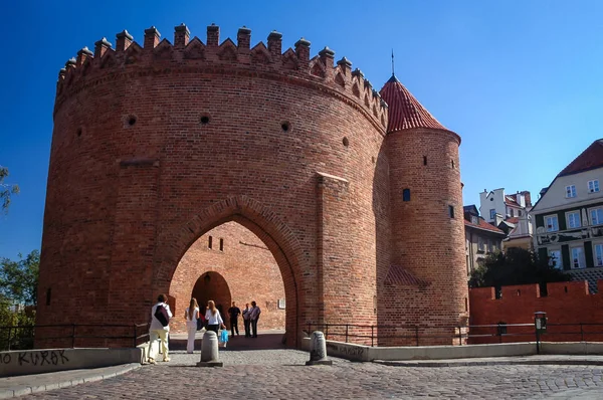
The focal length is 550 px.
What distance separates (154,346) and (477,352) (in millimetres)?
7185

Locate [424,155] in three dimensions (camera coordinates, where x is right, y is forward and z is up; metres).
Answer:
(4.76, 21.38, 1.73)

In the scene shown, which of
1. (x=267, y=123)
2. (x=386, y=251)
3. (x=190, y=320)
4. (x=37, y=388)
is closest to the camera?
(x=37, y=388)

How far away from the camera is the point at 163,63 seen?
16016 mm

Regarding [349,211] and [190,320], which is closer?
[190,320]

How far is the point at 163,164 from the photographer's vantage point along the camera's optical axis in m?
15.3

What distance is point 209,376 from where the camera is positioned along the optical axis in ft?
31.1

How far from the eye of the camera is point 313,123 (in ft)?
55.8

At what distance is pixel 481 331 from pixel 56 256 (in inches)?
665

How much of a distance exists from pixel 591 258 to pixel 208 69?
89.8 feet

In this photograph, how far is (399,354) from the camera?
12.2 metres

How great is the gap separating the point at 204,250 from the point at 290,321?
8.95 metres

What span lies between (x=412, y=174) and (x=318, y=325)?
8441 millimetres

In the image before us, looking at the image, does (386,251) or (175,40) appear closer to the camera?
(175,40)

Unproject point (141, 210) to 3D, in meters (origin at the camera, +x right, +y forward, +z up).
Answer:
(-4.29, 14.80, -0.28)

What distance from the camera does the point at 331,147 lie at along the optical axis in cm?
1730

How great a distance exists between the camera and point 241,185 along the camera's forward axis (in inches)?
611

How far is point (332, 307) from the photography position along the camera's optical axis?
15.8 m

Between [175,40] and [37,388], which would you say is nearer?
[37,388]

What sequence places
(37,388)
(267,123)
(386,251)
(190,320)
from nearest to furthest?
1. (37,388)
2. (190,320)
3. (267,123)
4. (386,251)

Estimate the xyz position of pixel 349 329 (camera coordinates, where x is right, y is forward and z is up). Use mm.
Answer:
(1399, 16219, -3786)

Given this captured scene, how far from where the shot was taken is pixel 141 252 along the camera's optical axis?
14.5 m

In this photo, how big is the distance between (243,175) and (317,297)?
159 inches
